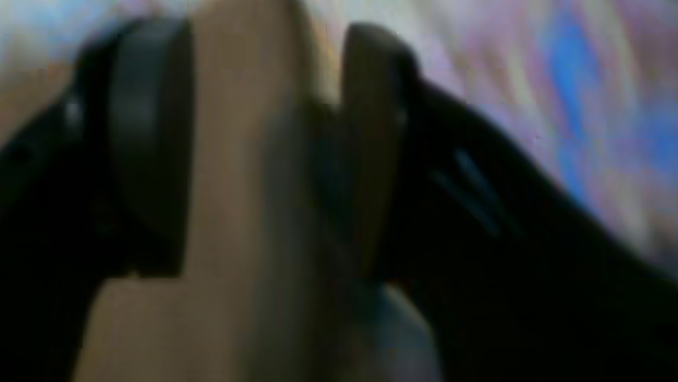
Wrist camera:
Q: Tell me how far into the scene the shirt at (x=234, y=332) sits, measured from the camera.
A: 152 mm.
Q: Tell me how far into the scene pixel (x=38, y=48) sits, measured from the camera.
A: 173 mm.
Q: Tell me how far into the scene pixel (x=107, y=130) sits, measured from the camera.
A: 81 mm.
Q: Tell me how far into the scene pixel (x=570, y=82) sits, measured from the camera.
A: 157 mm.
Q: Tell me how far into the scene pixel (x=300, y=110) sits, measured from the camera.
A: 151 mm.
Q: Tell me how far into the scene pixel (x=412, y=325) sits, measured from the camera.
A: 153 mm.
